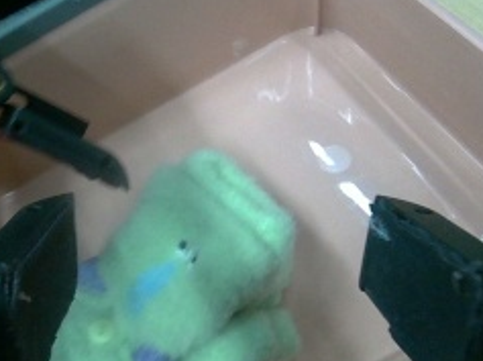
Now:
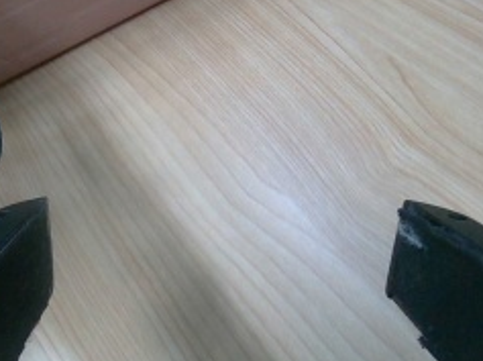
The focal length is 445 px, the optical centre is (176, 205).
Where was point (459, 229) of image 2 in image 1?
on the gripper
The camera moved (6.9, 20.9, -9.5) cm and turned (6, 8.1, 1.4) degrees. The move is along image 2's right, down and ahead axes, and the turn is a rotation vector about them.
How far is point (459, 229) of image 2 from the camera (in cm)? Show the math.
In image 1: it moves with the camera, so can't triangulate
Depth: about 7.8 cm
